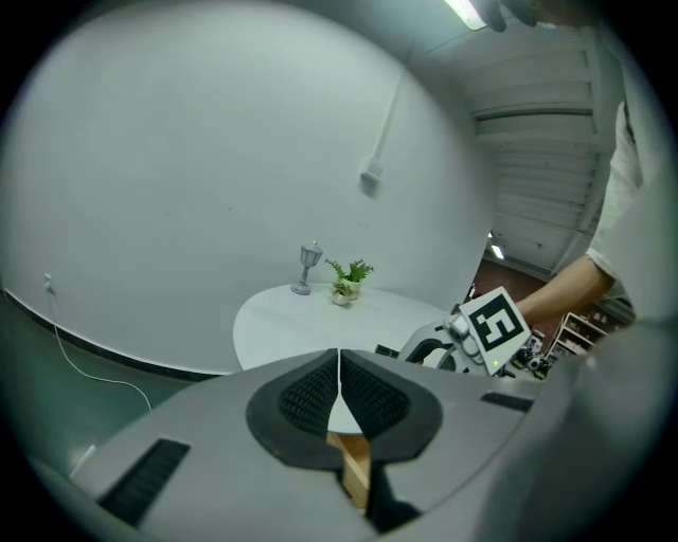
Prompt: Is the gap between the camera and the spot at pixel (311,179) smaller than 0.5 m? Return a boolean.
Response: false

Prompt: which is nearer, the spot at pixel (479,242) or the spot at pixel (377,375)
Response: the spot at pixel (377,375)

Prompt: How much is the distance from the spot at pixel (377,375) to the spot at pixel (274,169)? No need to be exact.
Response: around 0.70 m

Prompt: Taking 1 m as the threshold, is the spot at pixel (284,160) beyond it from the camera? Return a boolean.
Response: false

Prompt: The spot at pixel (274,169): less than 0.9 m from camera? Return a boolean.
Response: true

